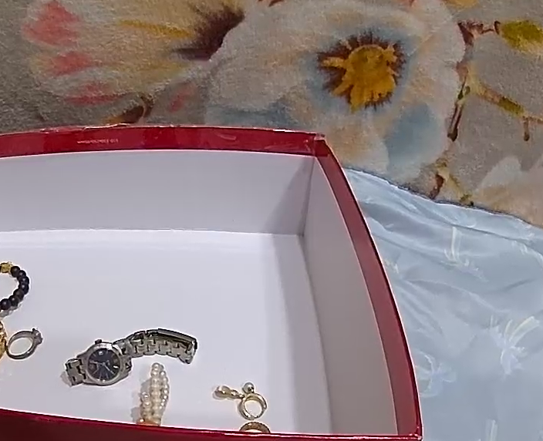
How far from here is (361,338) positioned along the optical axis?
0.223 metres

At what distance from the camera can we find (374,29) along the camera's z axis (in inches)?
13.71

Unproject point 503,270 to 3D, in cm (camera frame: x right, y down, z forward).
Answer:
(19.7, 3.0, 37.2)

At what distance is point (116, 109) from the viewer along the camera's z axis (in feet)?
1.207

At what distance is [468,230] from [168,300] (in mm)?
265

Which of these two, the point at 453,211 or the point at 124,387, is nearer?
the point at 124,387

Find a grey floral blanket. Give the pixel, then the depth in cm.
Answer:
(247, 12), 33.7 cm

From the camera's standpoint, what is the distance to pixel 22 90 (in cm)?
34.4

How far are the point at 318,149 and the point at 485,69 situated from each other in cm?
18.1

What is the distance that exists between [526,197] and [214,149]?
1.071 feet

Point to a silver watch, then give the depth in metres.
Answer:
(128, 355), 0.261 metres

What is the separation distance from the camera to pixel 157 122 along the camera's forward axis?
1.256 feet

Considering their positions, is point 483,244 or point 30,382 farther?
point 483,244

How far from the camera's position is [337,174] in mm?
297

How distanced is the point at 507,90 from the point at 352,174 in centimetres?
17.0

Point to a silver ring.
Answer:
(21, 345)

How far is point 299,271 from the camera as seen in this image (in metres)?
0.351

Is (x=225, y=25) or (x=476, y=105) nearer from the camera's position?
(x=225, y=25)

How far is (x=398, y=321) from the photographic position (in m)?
0.186

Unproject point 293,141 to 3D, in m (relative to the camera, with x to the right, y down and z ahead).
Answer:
(0.017, -0.058, 0.348)
